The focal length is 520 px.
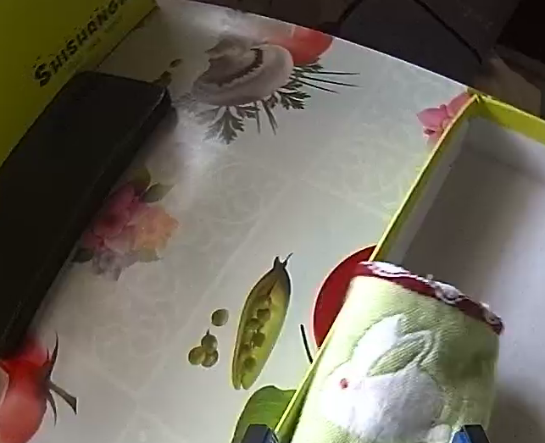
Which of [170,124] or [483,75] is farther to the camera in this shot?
[483,75]

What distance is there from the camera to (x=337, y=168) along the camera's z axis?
0.246m

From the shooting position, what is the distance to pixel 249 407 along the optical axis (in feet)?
0.635

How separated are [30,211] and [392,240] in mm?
181

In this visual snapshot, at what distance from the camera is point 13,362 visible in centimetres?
21.9

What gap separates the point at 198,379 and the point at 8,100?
187mm

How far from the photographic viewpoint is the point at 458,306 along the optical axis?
0.499ft

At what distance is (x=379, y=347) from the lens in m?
0.153

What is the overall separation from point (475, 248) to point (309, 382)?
0.323 feet

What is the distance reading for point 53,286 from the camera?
9.28 inches

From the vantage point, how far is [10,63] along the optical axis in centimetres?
25.2

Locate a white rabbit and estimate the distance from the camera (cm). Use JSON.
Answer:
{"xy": [389, 417], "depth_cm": 14.3}

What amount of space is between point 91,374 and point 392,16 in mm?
480

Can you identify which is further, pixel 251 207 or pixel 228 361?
pixel 251 207

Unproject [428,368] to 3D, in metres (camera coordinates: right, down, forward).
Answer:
(0.046, 0.044, 0.146)

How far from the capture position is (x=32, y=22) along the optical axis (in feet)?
0.831

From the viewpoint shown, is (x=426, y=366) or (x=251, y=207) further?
(x=251, y=207)

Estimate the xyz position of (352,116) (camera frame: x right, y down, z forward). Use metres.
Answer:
(0.039, -0.055, 0.262)

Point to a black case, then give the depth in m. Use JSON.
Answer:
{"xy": [50, 205], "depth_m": 0.250}
